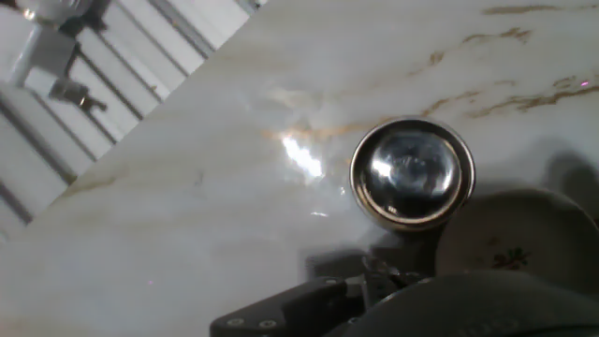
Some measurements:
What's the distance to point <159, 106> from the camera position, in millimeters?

Looks like 300 millimeters.

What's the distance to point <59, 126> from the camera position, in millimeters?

Looks like 307 millimeters.

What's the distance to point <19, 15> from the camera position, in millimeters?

Looks like 281 millimeters.

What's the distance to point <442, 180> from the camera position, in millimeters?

Looks like 282 millimeters.

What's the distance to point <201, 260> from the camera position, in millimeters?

Looks like 298 millimeters.

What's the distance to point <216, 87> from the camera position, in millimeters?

Looks like 297 millimeters.

